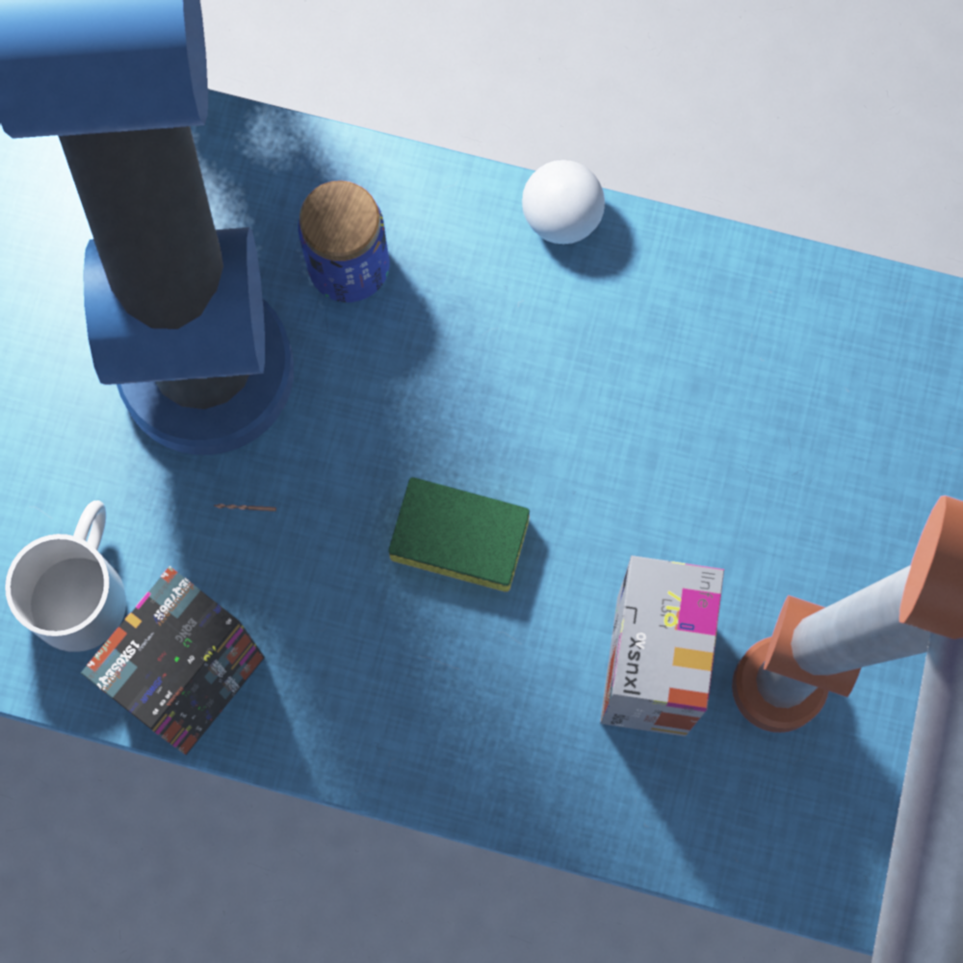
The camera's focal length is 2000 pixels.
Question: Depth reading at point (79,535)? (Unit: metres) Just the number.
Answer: 1.51

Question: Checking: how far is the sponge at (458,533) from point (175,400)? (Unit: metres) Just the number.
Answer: 0.25

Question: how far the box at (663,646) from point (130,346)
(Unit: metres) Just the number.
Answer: 0.43

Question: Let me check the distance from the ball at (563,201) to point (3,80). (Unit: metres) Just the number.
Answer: 0.55

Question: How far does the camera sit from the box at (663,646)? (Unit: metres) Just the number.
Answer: 1.40

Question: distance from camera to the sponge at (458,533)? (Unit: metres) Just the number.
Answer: 1.55

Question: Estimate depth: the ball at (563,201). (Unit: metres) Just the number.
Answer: 1.58

